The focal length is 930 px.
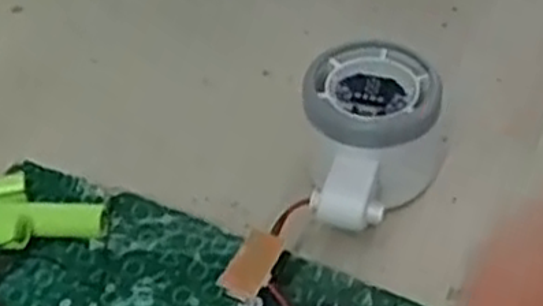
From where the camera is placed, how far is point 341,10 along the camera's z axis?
1.646 feet

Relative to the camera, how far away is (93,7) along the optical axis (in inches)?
19.65

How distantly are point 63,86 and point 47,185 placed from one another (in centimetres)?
6.4

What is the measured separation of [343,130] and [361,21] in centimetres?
14.3

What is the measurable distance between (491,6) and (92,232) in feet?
0.817

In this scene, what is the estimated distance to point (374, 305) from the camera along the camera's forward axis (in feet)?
1.209

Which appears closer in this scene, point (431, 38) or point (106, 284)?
point (106, 284)

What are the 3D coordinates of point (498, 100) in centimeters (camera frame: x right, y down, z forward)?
(11.3, -2.6, 45.4)

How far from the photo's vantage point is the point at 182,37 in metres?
0.496

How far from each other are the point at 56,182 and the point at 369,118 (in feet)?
0.481

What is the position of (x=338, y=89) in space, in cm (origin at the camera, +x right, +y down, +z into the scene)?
(2.8, -2.7, 38.5)

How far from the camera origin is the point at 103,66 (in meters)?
0.476

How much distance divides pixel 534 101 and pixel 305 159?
0.121m

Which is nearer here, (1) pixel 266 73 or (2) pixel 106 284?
(2) pixel 106 284

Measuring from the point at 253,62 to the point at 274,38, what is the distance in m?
0.023

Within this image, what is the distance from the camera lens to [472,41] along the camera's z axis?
0.478 meters

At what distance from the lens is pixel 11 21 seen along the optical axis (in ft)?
1.635

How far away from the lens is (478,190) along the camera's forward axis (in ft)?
1.361

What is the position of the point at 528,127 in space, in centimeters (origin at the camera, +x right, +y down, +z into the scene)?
(12.6, -1.2, 44.7)

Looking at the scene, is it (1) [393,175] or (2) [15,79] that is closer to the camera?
(1) [393,175]

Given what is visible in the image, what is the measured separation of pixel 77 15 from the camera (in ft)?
1.622
